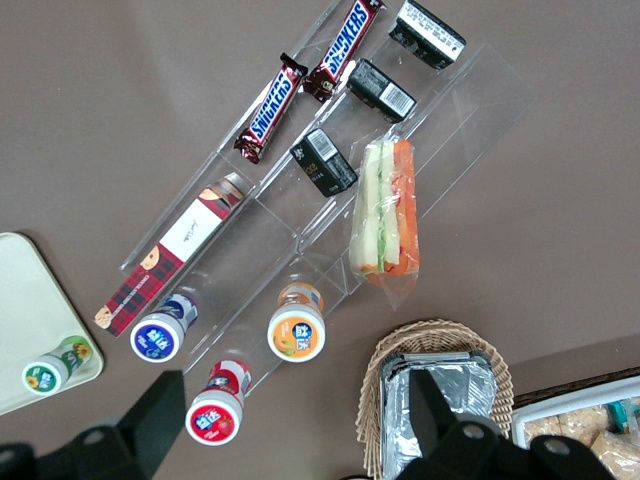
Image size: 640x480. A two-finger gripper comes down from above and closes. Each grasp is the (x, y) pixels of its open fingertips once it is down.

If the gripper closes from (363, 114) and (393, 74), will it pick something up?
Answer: Yes

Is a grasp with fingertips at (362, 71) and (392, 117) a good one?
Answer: No

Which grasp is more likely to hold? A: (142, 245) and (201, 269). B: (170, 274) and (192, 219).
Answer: A

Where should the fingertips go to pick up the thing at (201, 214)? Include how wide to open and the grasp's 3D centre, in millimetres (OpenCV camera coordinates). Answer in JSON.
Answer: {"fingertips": [[151, 243], [189, 275]], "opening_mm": 63, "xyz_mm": [-202, 25, 504]}

